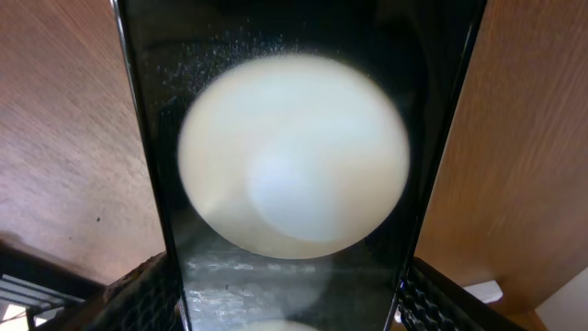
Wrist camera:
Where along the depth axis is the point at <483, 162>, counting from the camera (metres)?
0.285 metres.
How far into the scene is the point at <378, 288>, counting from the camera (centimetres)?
9.0 centimetres.
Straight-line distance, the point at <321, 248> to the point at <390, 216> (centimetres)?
2.0 centimetres.
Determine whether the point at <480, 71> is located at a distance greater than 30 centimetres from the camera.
No.
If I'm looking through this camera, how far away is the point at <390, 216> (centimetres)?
7.7 centimetres.
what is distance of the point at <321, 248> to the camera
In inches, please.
3.2 inches.
